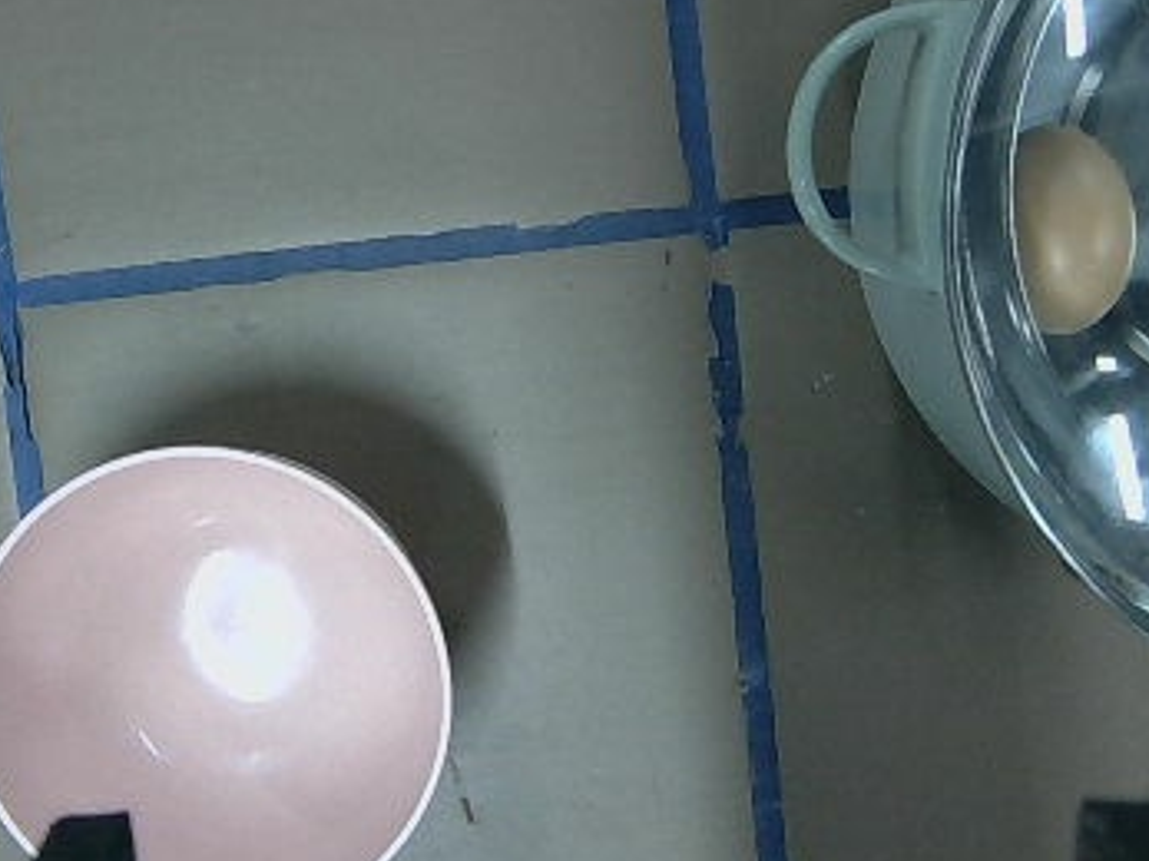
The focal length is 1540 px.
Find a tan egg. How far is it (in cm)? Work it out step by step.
Position in the image: (1074, 206)
Endpoints: (1074, 127), (1074, 332)
Apparent size = 332 - 127 = 205 px
Real size ≈ 5.7 cm
Depth = focal length × real size / apparent size = 1540 × 5.7 / 205 = 42.8 cm
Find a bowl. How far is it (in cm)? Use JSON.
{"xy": [197, 647], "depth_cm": 52.2}
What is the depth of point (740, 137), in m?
0.504
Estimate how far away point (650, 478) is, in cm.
51.6
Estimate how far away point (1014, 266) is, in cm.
37.9
